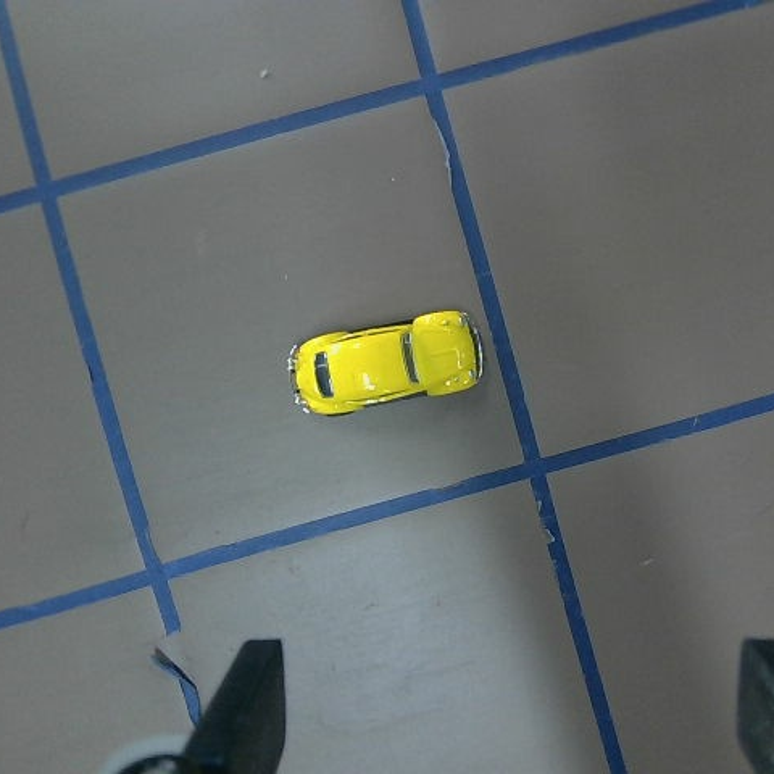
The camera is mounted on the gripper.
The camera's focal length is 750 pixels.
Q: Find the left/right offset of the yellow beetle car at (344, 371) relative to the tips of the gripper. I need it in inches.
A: 2.8 inches to the left
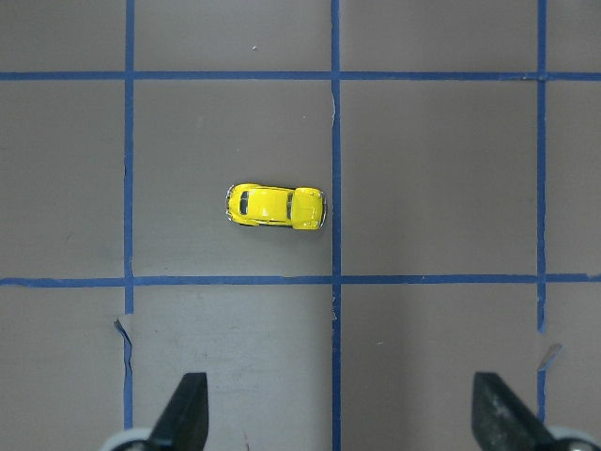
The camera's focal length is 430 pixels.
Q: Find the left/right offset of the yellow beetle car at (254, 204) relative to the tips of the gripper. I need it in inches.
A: 2.6 inches to the left
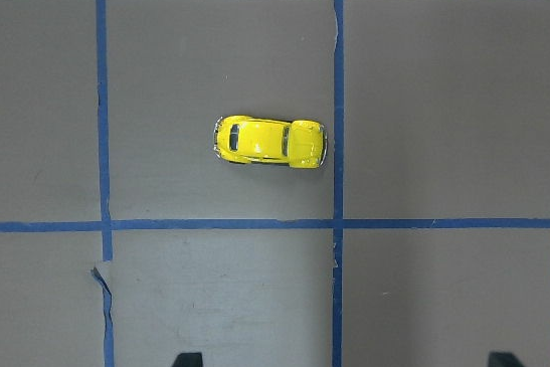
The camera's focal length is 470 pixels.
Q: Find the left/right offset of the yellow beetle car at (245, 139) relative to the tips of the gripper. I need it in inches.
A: 2.8 inches to the left
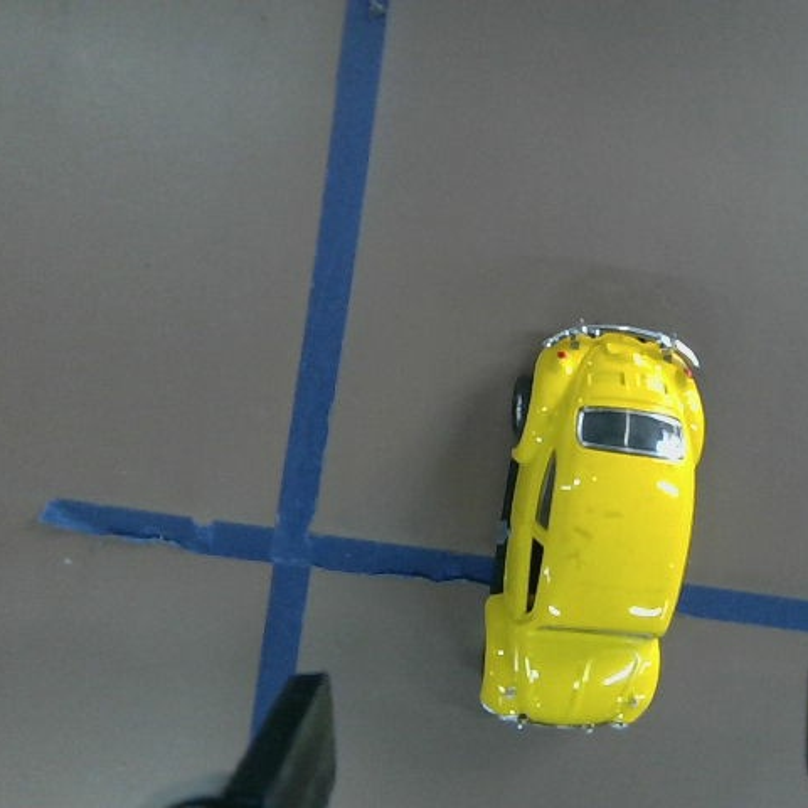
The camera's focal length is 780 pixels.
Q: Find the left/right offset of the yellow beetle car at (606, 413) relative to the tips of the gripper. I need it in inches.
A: 0.5 inches to the right
